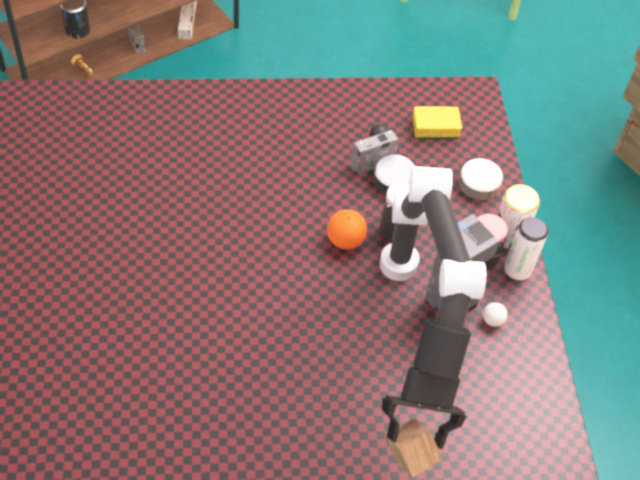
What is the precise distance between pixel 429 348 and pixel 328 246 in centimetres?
50.8

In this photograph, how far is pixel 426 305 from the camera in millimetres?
1832

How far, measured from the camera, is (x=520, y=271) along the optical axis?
6.074 ft

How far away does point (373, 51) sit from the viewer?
3.312m

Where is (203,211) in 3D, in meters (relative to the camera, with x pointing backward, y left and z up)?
(-1.928, 0.225, 0.055)

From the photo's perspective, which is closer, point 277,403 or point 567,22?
point 277,403

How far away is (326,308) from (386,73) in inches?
63.01

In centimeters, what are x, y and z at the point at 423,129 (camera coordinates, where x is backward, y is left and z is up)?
(-205.0, -21.3, 22.7)

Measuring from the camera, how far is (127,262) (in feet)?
6.060

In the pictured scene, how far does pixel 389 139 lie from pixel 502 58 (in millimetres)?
1494

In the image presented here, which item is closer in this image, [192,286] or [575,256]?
[192,286]

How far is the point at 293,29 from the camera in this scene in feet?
10.994

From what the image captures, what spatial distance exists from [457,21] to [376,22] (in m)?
0.282

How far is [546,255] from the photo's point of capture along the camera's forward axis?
2858mm

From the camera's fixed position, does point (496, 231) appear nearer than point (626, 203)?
Yes

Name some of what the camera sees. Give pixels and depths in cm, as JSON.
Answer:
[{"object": "can", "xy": [391, 171], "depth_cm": 197.2}]

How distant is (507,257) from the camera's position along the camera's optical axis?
1.867 m

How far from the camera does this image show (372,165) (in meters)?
2.005
